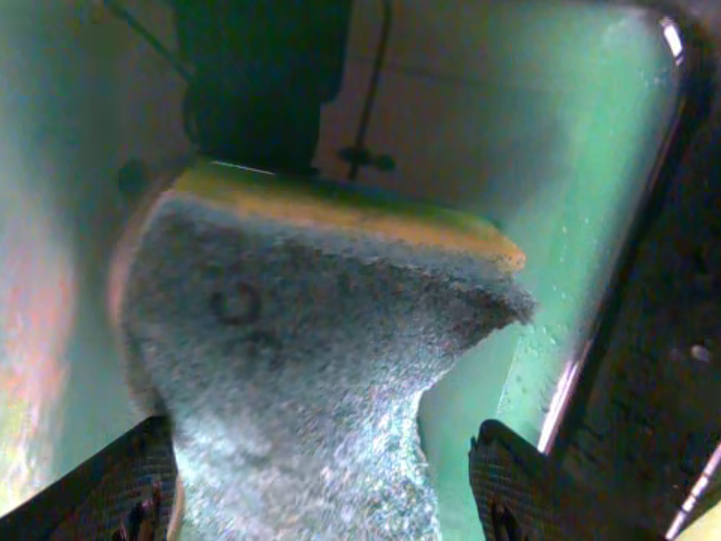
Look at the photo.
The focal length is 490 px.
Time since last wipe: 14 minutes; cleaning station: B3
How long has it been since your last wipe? 14 minutes
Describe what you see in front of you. A sponge with a rough grey face and a yellowish edge lies on a shiny green surface, close to my two gripper fingers. The green surface has a rounded corner and shows dark reflections, and there is a dark area with bright glints on the right.
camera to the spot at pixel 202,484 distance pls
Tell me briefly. Its depth is about 0.095 m.
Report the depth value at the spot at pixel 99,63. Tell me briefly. It's roughly 0.084 m from the lens.
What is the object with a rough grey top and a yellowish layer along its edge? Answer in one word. Sponge
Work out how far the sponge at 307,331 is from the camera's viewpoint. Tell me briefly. Around 0.077 m.
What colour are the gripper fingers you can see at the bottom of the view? Black
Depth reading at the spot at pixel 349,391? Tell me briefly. It's roughly 0.085 m from the lens.
